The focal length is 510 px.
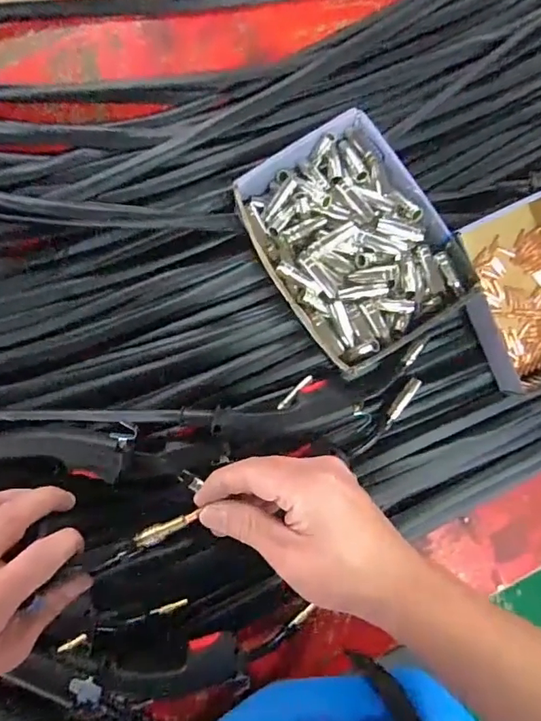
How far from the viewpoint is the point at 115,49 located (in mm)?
667

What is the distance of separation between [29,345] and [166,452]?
8.66 inches

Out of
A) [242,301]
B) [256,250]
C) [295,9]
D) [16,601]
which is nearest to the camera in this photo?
[16,601]

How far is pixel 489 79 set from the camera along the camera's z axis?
0.68 m

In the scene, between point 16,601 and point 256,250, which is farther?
point 256,250

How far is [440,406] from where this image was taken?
608 millimetres

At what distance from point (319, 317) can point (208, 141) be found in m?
0.27

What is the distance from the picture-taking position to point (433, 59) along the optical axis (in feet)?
2.22

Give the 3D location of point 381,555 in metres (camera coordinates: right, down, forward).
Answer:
(0.065, 0.114, 0.300)

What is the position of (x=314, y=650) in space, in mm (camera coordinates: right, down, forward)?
(51, 340, 600)

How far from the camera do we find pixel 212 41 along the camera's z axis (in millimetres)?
661

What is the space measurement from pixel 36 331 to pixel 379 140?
1.513 feet

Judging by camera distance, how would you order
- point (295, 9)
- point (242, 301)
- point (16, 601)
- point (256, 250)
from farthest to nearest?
point (295, 9)
point (242, 301)
point (256, 250)
point (16, 601)

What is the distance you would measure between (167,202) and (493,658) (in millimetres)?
559

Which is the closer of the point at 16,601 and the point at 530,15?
the point at 16,601

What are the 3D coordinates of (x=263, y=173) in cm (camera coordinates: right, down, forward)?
(-0.8, -21.4, 58.5)

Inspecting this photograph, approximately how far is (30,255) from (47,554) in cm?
39.5

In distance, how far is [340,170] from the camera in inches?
23.09

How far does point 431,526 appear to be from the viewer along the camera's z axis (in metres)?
0.64

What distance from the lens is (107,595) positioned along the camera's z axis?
563mm

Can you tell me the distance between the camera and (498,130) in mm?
681

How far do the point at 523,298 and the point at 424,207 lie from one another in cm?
16.4

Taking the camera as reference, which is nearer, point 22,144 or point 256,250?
point 256,250
